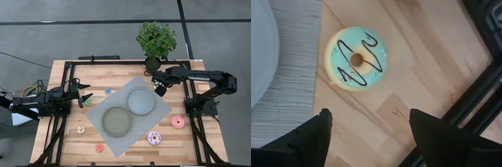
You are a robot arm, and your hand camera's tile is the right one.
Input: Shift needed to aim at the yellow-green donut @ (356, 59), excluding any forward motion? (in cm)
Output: Left: 1.1 cm, up: 1.9 cm
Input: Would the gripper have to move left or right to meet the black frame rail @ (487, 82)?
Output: Right
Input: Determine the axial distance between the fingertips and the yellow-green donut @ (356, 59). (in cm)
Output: About 10.3 cm
